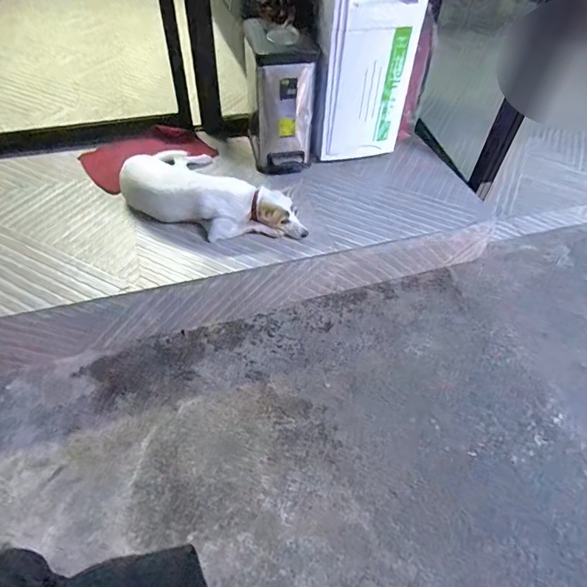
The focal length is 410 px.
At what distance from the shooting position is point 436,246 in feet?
4.619

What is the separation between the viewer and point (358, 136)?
1.525m

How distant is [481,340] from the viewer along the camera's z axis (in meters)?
1.334

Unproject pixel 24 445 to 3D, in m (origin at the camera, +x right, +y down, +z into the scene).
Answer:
(-0.718, 0.405, 1.096)

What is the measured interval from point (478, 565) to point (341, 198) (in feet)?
3.716

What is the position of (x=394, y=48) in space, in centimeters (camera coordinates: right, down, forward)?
(32.4, -78.3, 132.1)

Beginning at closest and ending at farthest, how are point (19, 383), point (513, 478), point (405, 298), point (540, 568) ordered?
point (540, 568) < point (513, 478) < point (19, 383) < point (405, 298)

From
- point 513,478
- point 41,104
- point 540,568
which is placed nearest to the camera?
point 540,568

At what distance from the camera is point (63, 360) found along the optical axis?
123.8cm

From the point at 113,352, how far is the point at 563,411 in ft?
4.420

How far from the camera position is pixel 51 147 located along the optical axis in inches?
61.96

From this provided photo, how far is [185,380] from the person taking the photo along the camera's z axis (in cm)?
121.5

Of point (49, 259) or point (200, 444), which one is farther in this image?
point (49, 259)

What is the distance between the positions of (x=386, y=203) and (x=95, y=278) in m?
0.973

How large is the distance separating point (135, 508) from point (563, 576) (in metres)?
1.003

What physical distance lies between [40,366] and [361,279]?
1.033 metres

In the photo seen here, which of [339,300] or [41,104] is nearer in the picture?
[339,300]

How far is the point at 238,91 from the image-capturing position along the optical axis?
1712 mm

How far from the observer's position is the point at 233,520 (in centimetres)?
99.2

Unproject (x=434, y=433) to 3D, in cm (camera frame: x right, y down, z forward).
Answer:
(38.5, 38.1, 112.6)

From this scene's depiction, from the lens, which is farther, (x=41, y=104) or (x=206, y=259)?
(x=41, y=104)

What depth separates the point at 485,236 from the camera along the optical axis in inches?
57.35

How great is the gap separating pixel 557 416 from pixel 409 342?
1.489 ft
